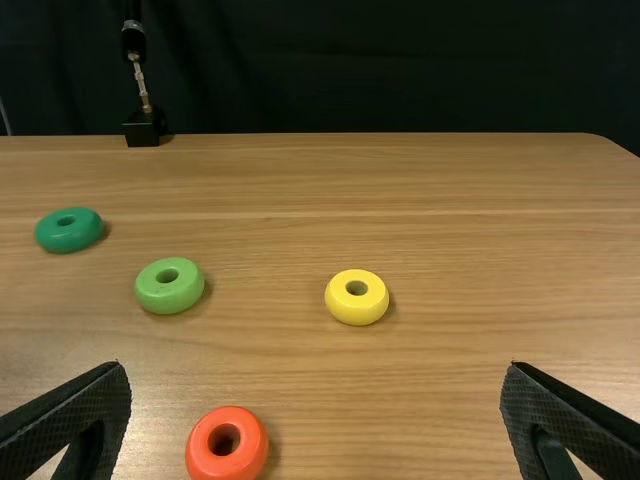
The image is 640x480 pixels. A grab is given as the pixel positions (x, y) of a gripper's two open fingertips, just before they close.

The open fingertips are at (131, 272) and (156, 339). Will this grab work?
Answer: No

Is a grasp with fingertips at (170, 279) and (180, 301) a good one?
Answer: No

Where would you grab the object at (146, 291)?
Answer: [[124, 306], [216, 278]]

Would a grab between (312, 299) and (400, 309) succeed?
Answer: Yes

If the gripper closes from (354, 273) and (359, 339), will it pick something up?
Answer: Yes

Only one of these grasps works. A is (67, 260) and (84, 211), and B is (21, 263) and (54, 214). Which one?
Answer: A

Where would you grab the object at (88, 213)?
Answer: [[26, 250], [114, 221]]

